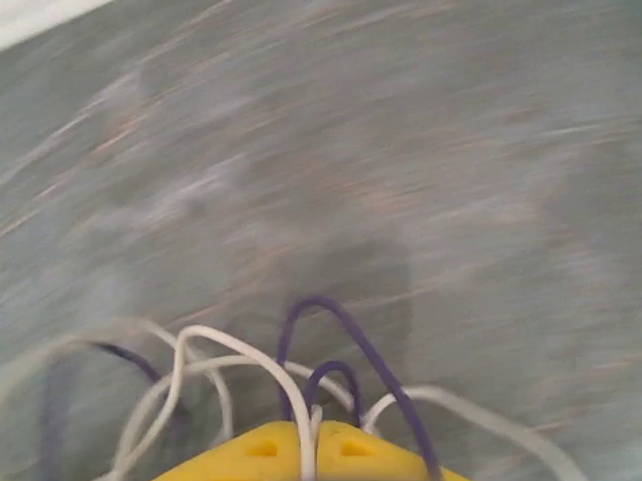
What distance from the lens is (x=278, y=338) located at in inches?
4.67

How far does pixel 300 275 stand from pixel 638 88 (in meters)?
0.088

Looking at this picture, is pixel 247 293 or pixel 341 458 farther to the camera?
pixel 247 293

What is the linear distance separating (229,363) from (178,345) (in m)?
0.013

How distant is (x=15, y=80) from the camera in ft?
0.418

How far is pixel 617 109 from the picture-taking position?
120 millimetres

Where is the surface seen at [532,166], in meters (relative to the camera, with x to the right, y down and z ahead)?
(0.048, -0.017, 0.120)

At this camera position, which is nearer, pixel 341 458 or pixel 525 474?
pixel 341 458

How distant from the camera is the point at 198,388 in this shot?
0.118 metres

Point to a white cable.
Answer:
(306,435)

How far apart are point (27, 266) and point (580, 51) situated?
138 millimetres

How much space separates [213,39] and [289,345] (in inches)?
2.93

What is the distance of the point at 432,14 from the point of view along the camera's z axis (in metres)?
0.124

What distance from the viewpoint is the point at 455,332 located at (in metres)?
0.117

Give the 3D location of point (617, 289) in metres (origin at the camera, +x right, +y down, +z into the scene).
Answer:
(0.065, 0.011, 0.116)

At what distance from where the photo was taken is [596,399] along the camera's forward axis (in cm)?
11.4

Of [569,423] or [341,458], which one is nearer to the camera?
[341,458]

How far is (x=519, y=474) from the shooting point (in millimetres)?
113
